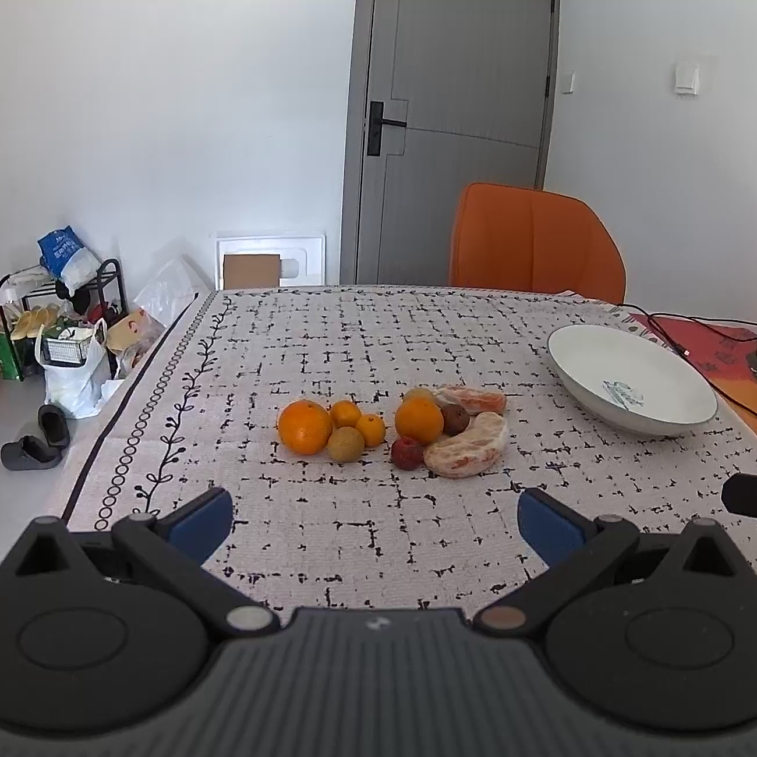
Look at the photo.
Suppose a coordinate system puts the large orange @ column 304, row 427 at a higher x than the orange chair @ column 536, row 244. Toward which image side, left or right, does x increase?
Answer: left
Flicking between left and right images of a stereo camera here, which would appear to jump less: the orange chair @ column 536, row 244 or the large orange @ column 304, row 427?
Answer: the orange chair
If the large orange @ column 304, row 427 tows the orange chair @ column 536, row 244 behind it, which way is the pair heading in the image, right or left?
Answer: left
